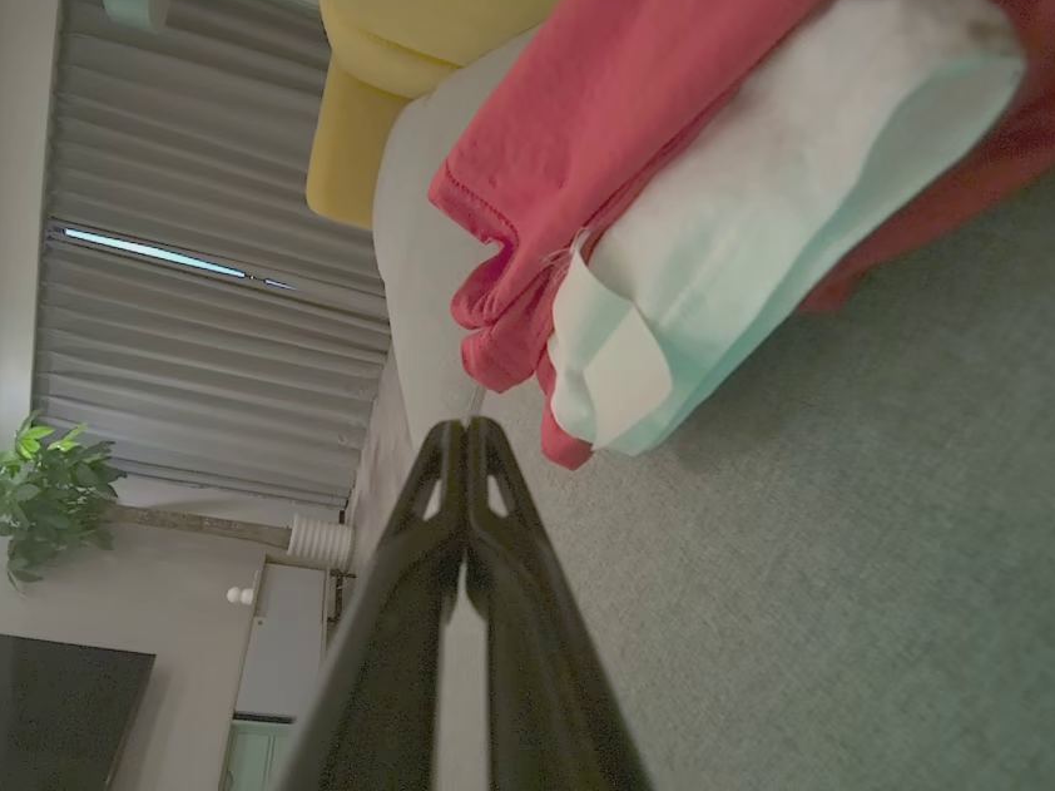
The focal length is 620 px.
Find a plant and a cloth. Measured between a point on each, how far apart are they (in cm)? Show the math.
Plant: pixel (43, 492), depth ≈ 301.9 cm
Cloth: pixel (878, 93), depth ≈ 9.8 cm
Offset across the image ≈ 220.4 cm
Depth offset = 301.9 - 9.8 = 292.1 cm
Straight-line distance = √(offset across the image² + depth offset²) = √(220.4² + 292.1²) = 365.9 cm
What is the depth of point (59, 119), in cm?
322.0
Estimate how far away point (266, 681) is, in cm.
246.6
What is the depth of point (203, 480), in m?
4.085
